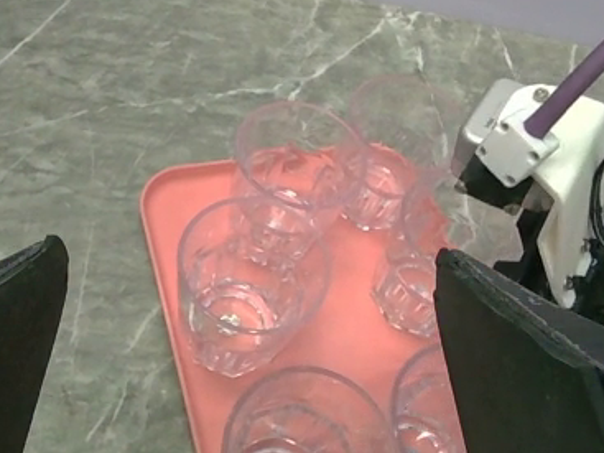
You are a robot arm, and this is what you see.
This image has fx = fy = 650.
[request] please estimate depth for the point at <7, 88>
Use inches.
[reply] 19.0 in
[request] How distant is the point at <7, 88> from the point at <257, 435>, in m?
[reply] 0.321 m
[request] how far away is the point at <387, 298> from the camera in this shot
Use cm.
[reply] 46.0 cm
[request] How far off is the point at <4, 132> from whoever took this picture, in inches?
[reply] 18.2 in
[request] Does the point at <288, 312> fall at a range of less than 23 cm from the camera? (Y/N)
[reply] N
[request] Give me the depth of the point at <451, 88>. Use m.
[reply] 0.605 m
